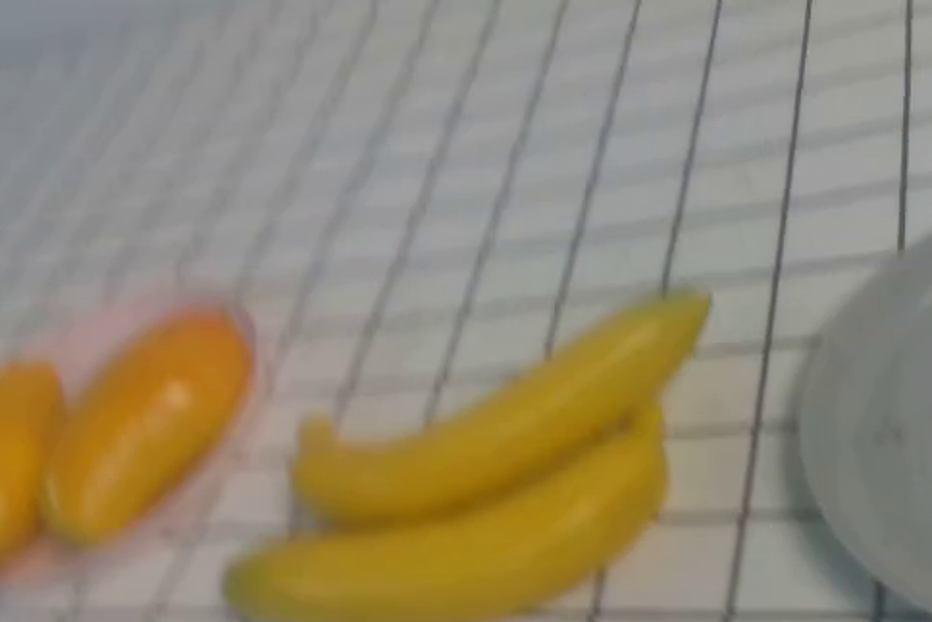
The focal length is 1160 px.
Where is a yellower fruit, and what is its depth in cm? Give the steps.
Pixel: (482, 565)
Opposite edges: (272, 621), (665, 480)
Size in pixels = √((665 − 272)² + (621 − 480)²) = 418 px
Actual size ≈ 15.3 cm
Distance from the camera = focal length × actual size ÷ size in pixels = 1160 × 15.3 ÷ 418 = 42.5 cm
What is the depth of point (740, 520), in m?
0.405
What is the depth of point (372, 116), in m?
0.662
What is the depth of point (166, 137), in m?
0.738
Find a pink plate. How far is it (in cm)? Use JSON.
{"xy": [79, 347], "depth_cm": 59.8}
